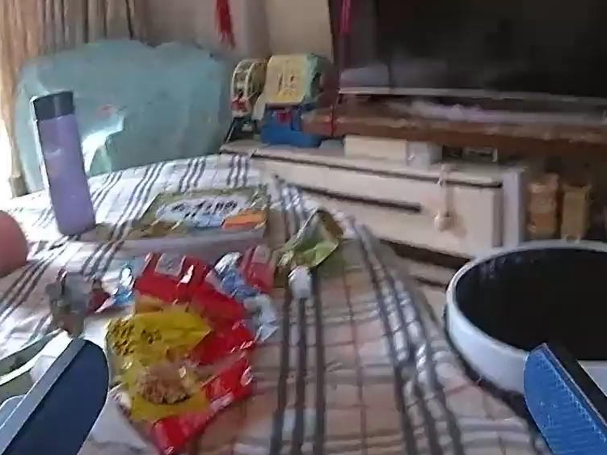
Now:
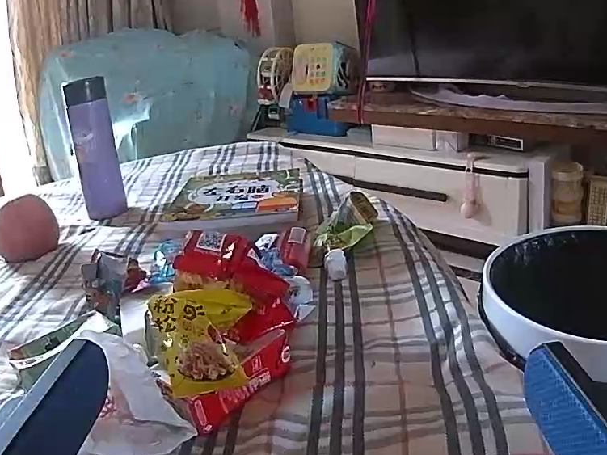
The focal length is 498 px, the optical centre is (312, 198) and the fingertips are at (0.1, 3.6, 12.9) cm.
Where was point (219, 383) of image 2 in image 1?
[179, 406]
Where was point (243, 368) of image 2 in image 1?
[203, 391]
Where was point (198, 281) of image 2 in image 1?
[158, 303]
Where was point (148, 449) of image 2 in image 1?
out of view
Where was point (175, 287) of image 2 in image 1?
[136, 308]
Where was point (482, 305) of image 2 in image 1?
[447, 324]
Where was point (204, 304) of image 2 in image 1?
[162, 328]
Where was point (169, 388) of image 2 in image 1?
[129, 410]
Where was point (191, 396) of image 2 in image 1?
[151, 419]
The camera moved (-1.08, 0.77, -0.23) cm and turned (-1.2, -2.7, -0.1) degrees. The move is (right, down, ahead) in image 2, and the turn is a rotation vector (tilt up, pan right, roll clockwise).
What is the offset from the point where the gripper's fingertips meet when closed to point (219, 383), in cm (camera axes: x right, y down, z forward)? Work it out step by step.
In image 1: (179, 406)
Lens distortion: too large to triangulate
Estimated depth ≈ 26.8 cm
Right of the camera ≈ -5.3 cm
Down from the camera ≈ 10.6 cm
Offset = (right, down, depth) - fingertips = (-5.3, 10.6, 26.8) - (0.1, 3.6, 12.9) = (-5.4, 7.0, 13.9) cm
Between the fingers? no
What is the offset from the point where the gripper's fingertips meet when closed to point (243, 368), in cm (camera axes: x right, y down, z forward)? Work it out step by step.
In image 1: (203, 391)
Lens distortion: too large to triangulate
Estimated depth ≈ 28.6 cm
Right of the camera ≈ -4.1 cm
Down from the camera ≈ 10.2 cm
Offset = (right, down, depth) - fingertips = (-4.1, 10.2, 28.6) - (0.1, 3.6, 12.9) = (-4.2, 6.6, 15.7) cm
Between the fingers? no
